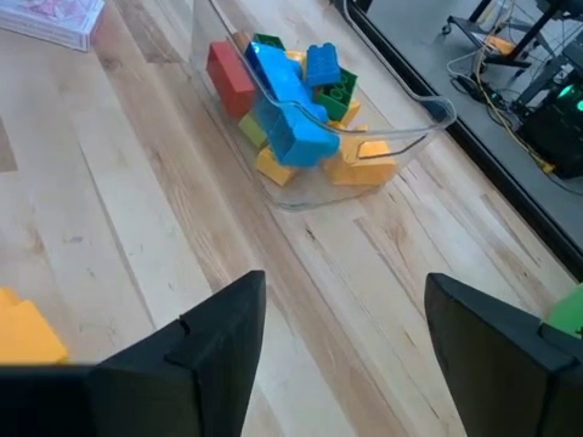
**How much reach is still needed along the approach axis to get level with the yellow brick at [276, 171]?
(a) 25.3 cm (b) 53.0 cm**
a

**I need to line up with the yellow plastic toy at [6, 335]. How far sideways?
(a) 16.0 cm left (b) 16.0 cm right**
a

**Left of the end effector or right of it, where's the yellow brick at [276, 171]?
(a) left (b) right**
a

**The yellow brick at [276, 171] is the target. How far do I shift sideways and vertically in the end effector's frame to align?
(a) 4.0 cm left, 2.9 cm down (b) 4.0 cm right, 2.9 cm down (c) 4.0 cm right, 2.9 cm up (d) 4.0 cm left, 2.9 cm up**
a

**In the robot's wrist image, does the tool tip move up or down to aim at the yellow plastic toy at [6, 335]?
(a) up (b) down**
b

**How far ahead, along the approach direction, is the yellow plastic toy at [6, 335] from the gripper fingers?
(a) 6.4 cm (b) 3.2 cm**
a

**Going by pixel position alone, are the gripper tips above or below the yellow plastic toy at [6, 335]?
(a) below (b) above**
b

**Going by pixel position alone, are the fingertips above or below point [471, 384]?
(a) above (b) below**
a

